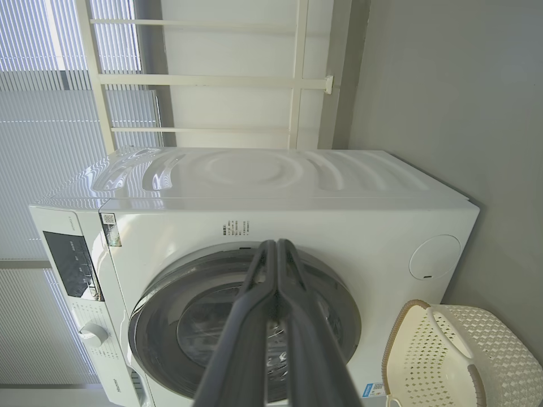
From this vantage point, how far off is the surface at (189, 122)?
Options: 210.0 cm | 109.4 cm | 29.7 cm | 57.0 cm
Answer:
109.4 cm
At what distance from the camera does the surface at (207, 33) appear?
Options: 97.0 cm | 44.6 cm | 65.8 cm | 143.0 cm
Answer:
97.0 cm
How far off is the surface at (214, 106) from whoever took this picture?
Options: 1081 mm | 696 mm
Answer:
1081 mm
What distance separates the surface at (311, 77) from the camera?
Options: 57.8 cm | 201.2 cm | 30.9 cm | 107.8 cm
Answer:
107.8 cm
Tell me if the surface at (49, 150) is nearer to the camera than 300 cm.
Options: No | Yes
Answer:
Yes
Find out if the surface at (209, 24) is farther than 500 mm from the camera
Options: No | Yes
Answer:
Yes
